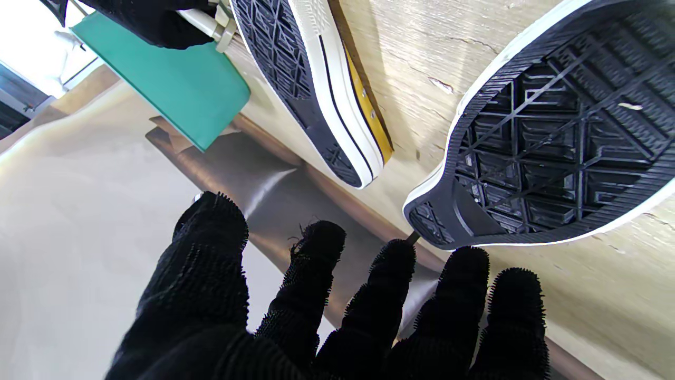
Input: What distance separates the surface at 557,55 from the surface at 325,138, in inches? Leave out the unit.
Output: 7.8
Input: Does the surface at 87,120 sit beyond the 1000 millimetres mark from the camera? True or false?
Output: false
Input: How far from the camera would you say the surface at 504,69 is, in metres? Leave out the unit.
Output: 0.114
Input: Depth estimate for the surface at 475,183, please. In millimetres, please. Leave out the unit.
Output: 163
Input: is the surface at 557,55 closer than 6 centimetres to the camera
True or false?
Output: false
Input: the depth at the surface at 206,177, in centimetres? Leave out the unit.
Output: 72.0
